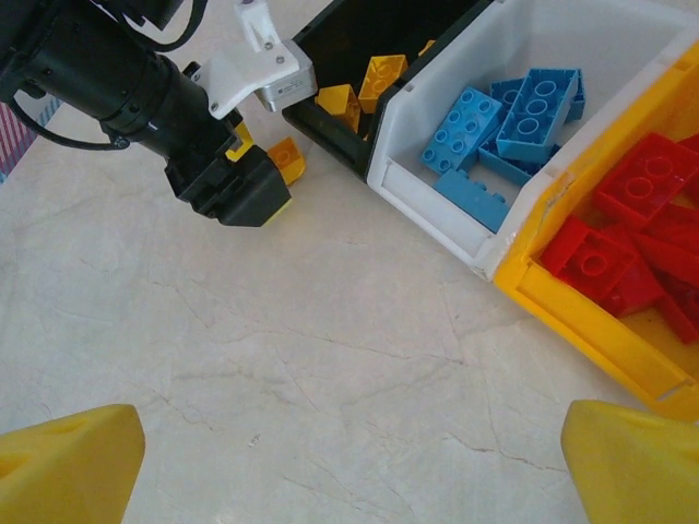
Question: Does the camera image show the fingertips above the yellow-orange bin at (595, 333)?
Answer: No.

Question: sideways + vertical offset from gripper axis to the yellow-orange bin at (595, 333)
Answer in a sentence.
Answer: In gripper coordinates, pointing the fingers straight at the yellow-orange bin at (595, 333) calls for a shift of 13.3 cm to the right and 6.2 cm down.

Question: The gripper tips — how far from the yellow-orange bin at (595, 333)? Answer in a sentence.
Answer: That's about 19.1 cm.

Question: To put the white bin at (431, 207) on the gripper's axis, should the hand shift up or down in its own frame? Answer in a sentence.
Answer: In the gripper's frame, pointing straight at the white bin at (431, 207) requires the gripper to move down.

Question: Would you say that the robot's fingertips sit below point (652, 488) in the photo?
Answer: No.

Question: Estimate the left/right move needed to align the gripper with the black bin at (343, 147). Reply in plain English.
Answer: Roughly 0.4 cm to the left for the black bin at (343, 147).

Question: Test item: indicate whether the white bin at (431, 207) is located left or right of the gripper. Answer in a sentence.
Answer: For the white bin at (431, 207), it's right.

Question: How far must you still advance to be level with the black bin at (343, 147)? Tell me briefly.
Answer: Approx. 27.9 cm.

